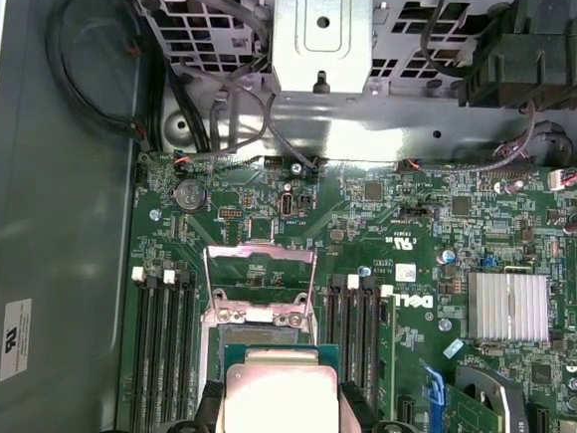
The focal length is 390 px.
Prompt: Tapping the motherboard seen at (439, 281) on its left edge sends it which way, away from the centre or toward the centre of the image? Format: JSON
Response: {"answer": "away from the centre"}

Prompt: Suppose the image is mirrored so that its top and bottom trade places. Is the motherboard seen at (439, 281) then on the left or right side? Format: JSON
Response: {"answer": "right"}

